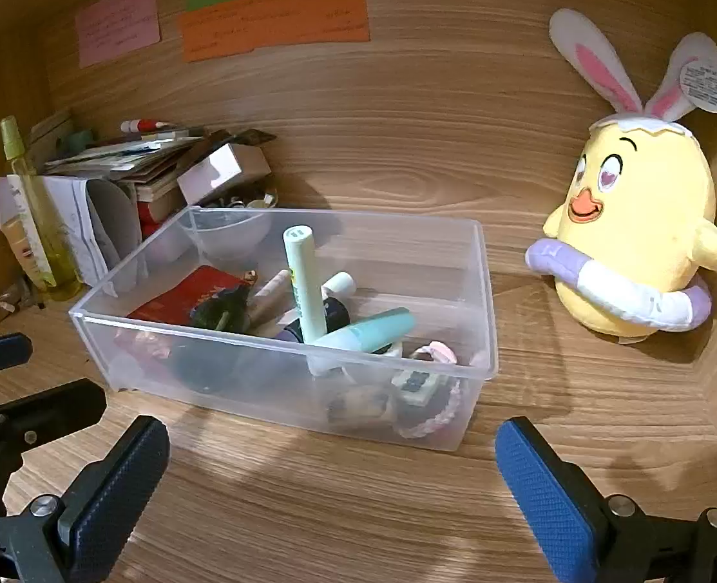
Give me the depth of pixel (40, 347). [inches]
approximately 11.7 in
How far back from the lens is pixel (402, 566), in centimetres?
approximately 16.1 cm
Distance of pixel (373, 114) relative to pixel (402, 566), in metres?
approximately 0.372 m
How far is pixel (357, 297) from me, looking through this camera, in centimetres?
approximately 34.5 cm
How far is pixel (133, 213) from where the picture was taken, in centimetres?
approximately 35.5 cm
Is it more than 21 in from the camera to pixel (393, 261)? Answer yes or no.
no
